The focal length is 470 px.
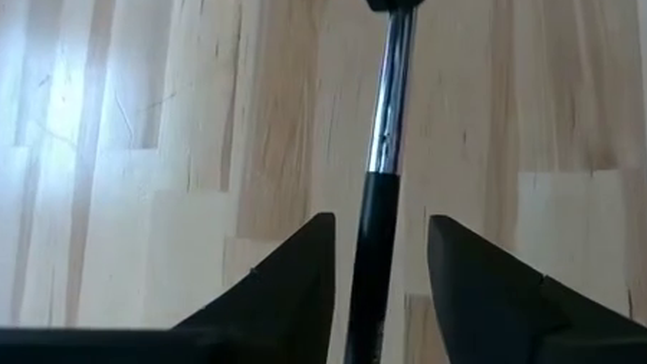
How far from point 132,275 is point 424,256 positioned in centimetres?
15.1

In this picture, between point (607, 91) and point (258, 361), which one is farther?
point (607, 91)

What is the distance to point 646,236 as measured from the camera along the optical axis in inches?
6.12

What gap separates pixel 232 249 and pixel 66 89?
0.153 m

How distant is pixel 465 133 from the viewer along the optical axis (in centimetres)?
18.5

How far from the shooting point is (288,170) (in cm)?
21.6

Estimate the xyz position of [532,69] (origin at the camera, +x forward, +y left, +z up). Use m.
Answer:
(0.177, -0.082, 0.044)

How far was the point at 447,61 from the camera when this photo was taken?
19.1cm

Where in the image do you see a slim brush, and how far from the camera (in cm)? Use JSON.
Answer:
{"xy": [378, 169], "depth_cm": 9.9}

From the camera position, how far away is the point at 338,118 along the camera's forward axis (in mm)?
208

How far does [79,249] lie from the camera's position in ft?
0.859

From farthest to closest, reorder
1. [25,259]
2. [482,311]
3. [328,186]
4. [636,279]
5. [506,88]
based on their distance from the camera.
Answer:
[25,259] > [328,186] > [506,88] > [636,279] > [482,311]

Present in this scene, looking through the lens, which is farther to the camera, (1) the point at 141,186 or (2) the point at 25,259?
(2) the point at 25,259

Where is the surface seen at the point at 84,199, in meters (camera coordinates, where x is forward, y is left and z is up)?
(0.266, 0.133, -0.009)

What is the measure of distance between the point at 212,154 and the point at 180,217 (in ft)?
0.116

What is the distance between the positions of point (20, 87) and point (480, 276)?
32.1cm

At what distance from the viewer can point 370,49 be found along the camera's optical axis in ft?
0.676

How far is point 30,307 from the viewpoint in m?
0.271
